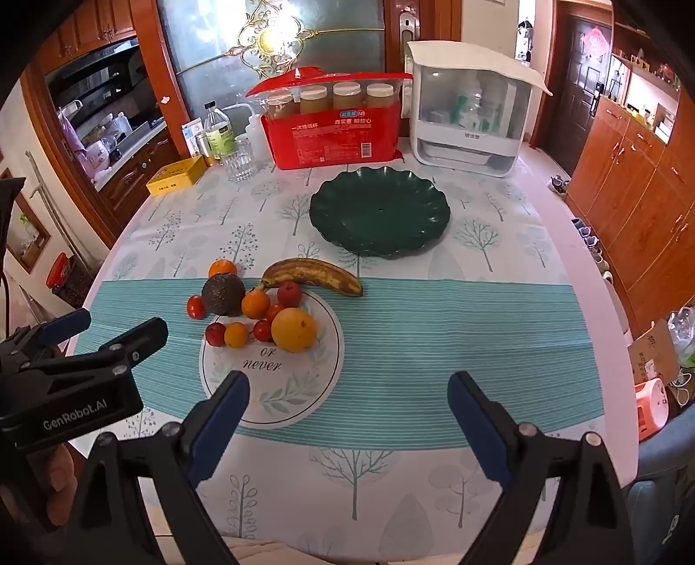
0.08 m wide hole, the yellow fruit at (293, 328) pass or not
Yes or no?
yes
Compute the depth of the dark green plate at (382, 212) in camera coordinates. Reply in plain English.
From the lens, the dark green plate at (382, 212) is about 0.445 m away.
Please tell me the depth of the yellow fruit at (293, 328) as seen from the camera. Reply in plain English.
The range from the camera to the yellow fruit at (293, 328) is 0.296 m.
